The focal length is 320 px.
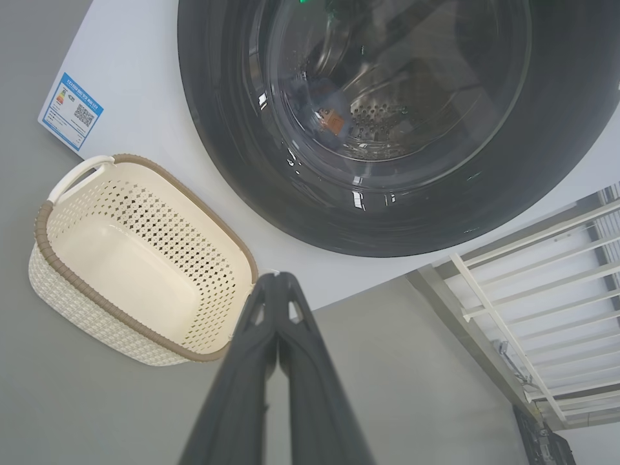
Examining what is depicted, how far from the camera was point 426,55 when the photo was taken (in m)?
0.369

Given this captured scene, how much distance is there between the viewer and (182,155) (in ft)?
1.447

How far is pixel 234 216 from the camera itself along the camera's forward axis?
50.5 cm

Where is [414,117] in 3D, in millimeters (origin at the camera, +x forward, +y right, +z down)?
(422, 138, -151)

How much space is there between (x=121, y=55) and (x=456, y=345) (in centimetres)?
180.2

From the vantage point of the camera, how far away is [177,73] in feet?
1.202

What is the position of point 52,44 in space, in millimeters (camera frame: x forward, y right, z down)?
(519, -475, -348)

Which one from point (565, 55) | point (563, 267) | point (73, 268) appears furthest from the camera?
point (563, 267)

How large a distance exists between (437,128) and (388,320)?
0.862 metres

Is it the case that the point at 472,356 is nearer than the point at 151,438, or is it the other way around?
the point at 151,438

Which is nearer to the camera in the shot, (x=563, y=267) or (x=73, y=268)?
(x=73, y=268)

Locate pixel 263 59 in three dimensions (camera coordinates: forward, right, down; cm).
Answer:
(36.6, -5.5, -20.7)

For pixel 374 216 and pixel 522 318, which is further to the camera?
pixel 522 318

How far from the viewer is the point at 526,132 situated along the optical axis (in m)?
0.353

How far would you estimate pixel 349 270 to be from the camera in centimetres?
55.3

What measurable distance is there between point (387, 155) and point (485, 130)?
4.77 inches

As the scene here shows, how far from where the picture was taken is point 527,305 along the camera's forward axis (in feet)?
5.444

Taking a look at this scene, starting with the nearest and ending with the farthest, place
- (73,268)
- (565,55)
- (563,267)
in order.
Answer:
1. (565,55)
2. (73,268)
3. (563,267)

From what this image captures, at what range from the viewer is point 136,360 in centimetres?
41.2

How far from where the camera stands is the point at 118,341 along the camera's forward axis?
0.359 m

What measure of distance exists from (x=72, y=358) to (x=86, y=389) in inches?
1.62

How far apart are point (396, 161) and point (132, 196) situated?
0.400m

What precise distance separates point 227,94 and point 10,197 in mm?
328
